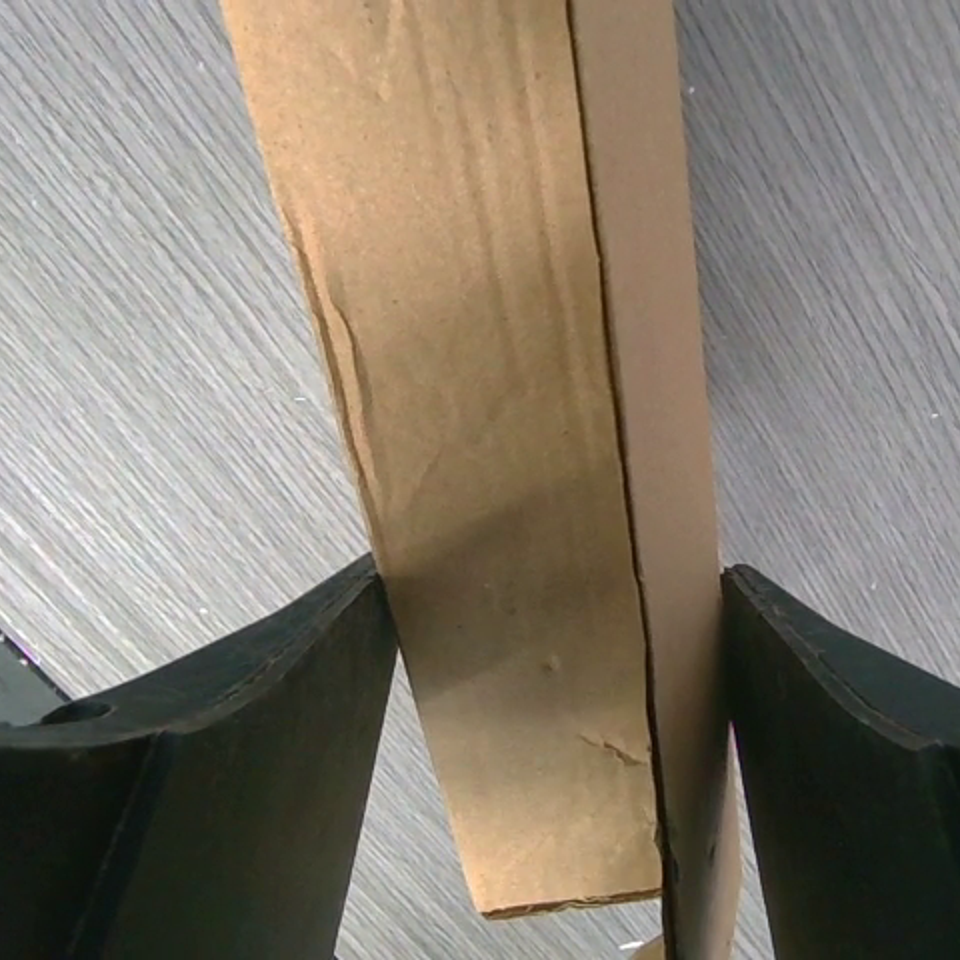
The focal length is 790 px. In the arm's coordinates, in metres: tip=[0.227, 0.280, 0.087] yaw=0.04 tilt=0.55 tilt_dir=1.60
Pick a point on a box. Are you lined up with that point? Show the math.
Box: pixel (477, 171)
Spot straight below the gripper: (556, 573)
Offset right in the image ≈ -0.010 m
Offset up in the image ≈ 0.070 m
Image right, in the arm's axes = (cos(yaw), sin(yaw)) = (cos(0.04), sin(0.04)) = (0.999, 0.040)
Image up, in the arm's axes = (-sin(yaw), cos(yaw)) = (-0.040, 0.999)
Move = offset right × image right + offset up × image up = -0.010 × (0.999, 0.040) + 0.070 × (-0.040, 0.999) = (-0.013, 0.070) m
New position = tip + move = (0.227, 0.280) + (-0.013, 0.070) = (0.214, 0.350) m
Distance to move = √((-0.013)² + 0.070²) = 0.071 m
Lined up (within 0.02 m)? 0.071 ≥ 0.02, so no
